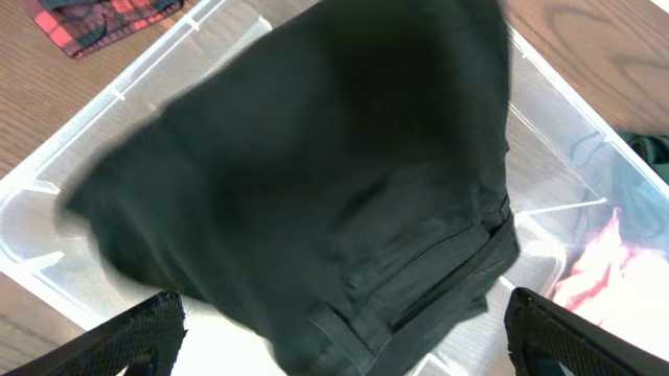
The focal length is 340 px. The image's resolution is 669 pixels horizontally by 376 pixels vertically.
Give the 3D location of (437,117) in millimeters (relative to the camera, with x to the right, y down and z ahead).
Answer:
(67, -48, 227)

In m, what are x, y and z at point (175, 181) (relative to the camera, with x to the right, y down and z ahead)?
(-0.100, -0.005, 0.209)

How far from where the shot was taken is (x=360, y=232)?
0.214 meters

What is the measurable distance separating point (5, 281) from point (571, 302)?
19.24 inches

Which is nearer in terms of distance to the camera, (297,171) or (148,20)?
(297,171)

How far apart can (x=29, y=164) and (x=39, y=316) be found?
175 millimetres

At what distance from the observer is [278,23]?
0.310m

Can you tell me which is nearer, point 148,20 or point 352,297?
point 352,297

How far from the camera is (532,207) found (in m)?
0.352

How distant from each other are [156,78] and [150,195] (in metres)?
0.069

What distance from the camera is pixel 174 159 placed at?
208 mm

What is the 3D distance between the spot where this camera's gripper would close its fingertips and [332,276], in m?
0.117

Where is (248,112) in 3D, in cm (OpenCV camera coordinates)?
(-5.8, -5.0, 22.0)

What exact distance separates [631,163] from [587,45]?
0.747 feet

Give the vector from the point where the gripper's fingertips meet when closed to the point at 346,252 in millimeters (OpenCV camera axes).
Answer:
(7, 6, 117)

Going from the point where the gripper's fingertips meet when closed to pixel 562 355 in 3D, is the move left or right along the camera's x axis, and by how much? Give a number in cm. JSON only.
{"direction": "right", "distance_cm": 4.4}

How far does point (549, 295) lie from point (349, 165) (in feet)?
0.908

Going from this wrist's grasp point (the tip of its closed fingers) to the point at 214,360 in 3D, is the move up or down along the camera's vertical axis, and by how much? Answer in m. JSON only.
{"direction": "down", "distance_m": 0.107}

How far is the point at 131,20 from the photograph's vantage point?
28.6 cm

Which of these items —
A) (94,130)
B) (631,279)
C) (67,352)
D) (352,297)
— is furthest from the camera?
(631,279)

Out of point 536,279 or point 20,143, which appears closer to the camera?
point 20,143

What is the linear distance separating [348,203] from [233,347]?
0.165m

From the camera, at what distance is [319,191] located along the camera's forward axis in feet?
0.713

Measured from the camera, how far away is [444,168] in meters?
0.227

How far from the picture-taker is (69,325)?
0.837 feet

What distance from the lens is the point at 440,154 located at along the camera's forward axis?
227 mm

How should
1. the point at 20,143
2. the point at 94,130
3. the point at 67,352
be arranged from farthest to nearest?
the point at 20,143 > the point at 94,130 > the point at 67,352
